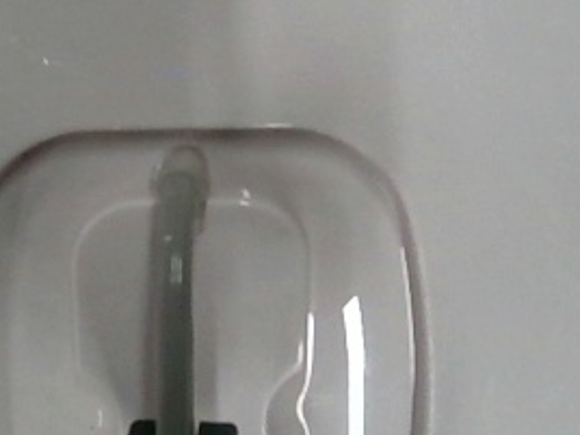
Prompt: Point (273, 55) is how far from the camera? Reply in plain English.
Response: It's about 16.0 cm away.

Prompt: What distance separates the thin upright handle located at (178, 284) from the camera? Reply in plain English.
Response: I'd estimate 16.4 cm.

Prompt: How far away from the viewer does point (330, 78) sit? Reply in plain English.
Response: It's roughly 16.2 cm from the lens.

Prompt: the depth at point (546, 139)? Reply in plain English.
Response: About 16.8 cm.

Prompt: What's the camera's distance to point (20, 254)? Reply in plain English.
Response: Approximately 16.6 cm.

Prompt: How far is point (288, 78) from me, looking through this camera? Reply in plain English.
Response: Point (288, 78) sits about 16.2 cm away.

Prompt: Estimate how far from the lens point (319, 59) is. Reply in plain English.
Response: I'd say 16.1 cm.

